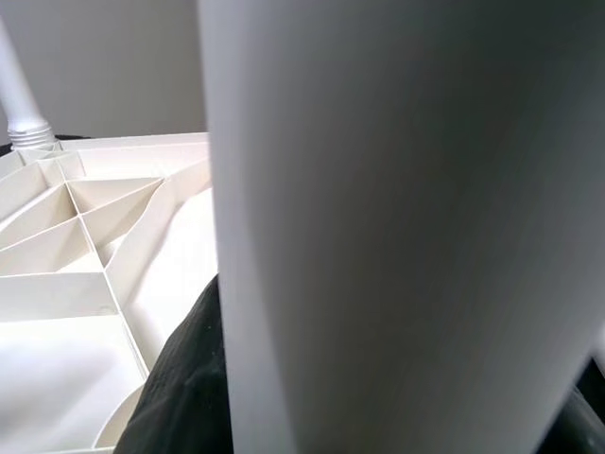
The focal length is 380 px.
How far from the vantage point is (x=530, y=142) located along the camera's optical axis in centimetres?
5.1

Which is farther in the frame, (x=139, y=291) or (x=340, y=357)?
(x=139, y=291)

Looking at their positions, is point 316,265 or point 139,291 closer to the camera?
point 316,265

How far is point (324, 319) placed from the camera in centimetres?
6.0

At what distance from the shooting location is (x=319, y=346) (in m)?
0.06

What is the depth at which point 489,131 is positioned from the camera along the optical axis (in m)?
0.05

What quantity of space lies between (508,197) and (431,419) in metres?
0.04

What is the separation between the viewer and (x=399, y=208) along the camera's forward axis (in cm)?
5.4

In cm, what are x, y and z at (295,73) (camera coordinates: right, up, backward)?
(-0.1, 2.0, -5.0)

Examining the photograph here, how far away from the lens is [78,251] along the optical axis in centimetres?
31.7

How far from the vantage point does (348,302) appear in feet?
0.19

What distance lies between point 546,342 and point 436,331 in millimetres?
20

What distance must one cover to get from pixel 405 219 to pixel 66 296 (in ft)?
0.86

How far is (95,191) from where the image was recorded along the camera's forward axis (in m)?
0.42

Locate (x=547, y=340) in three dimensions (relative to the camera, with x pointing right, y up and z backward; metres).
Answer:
(0.040, -0.019, -0.063)

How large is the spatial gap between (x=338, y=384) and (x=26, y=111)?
0.54 metres

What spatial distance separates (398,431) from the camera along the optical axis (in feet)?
0.22

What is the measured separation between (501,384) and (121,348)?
20.8 cm

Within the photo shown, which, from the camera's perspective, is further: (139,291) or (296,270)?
(139,291)

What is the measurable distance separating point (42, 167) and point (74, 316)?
276mm

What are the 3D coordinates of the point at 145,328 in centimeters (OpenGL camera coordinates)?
(-9.5, -6.4, -23.0)
